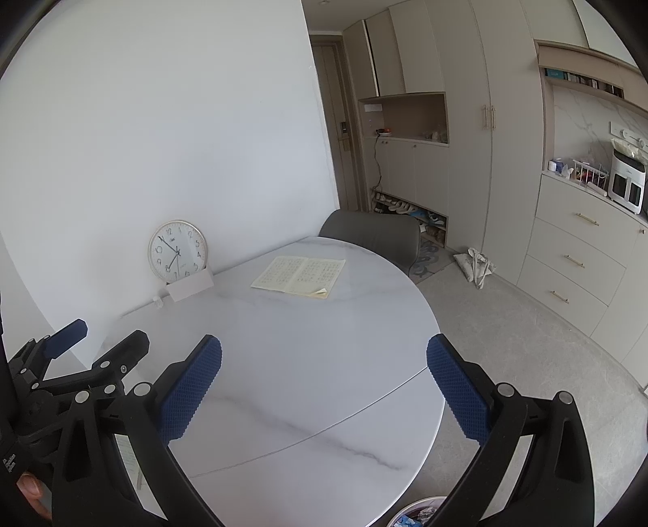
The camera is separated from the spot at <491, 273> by 1.71 m.
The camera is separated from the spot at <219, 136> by 0.78 m.
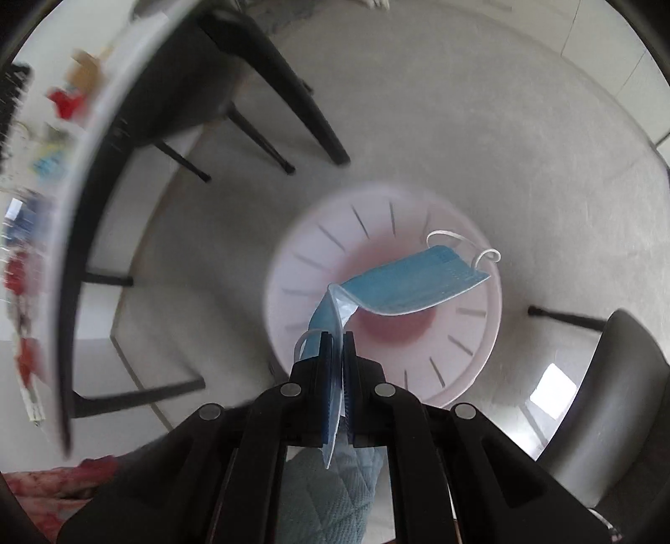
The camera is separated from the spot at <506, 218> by 0.69 m.
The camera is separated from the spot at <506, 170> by 0.69 m.
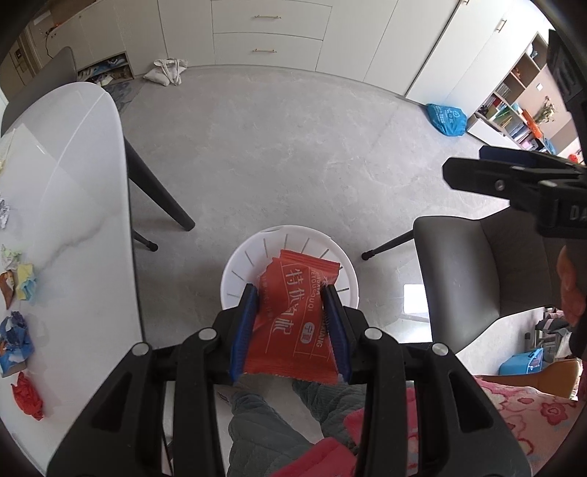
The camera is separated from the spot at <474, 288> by 0.54 m.
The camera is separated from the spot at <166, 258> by 0.89 m.
